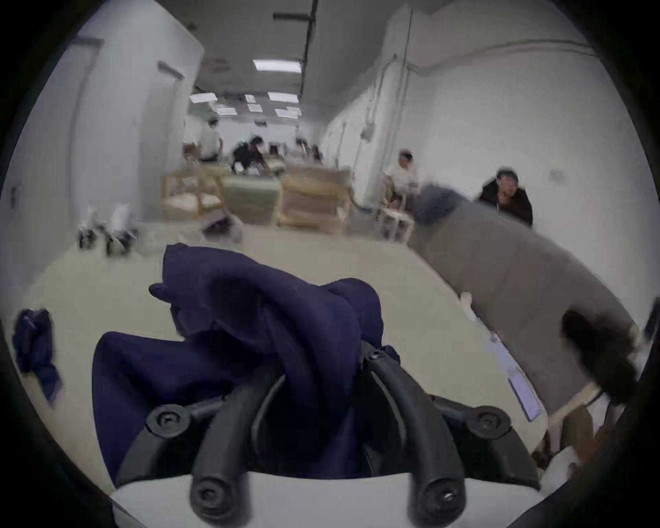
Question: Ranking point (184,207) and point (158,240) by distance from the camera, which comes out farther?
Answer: point (184,207)

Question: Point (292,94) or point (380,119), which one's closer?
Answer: point (380,119)

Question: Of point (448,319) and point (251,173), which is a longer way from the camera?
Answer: point (251,173)

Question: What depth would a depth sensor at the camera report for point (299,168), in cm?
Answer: about 111.3 cm

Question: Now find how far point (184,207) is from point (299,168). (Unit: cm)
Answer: about 88.1 cm

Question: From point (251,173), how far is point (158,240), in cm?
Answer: about 220.8 cm

